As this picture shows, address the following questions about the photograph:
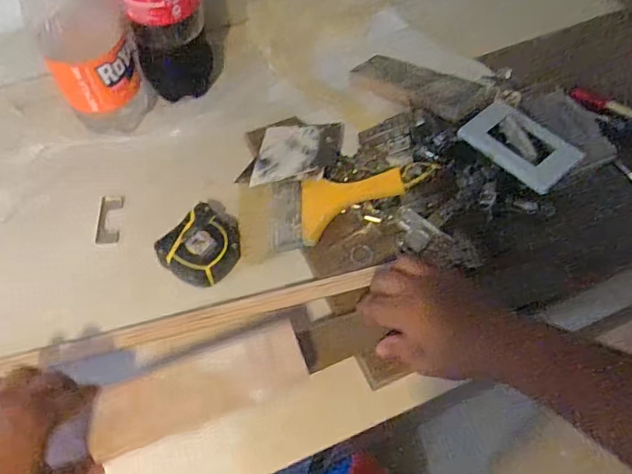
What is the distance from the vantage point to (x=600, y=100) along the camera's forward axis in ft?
2.141

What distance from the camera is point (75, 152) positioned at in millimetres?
599

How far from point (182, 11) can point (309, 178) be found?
0.235 metres

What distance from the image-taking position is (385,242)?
53.9 cm

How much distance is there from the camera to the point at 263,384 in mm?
409

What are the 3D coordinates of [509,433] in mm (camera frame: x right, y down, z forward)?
(495, 504, 1214)

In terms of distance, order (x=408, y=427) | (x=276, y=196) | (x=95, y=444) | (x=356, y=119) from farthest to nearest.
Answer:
(x=408, y=427) > (x=356, y=119) > (x=276, y=196) > (x=95, y=444)

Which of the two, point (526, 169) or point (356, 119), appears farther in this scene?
point (356, 119)

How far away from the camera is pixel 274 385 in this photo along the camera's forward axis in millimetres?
410

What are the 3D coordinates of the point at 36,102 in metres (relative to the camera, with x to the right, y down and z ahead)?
(-0.371, -0.178, 0.644)

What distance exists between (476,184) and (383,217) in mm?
114

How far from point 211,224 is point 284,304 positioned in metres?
0.117

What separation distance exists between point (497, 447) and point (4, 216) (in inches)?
47.96

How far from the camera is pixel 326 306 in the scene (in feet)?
1.693

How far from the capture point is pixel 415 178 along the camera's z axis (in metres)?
0.480

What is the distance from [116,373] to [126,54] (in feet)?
1.154

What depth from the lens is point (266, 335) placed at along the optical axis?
16.68 inches

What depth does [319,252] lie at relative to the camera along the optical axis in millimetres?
530

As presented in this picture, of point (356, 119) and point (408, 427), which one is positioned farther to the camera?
point (408, 427)

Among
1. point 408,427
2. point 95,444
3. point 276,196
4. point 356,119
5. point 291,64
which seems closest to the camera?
point 95,444

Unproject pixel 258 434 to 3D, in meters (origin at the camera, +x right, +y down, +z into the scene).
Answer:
(-0.058, 0.199, 0.472)

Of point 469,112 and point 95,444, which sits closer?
point 95,444

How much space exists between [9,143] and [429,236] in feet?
1.702
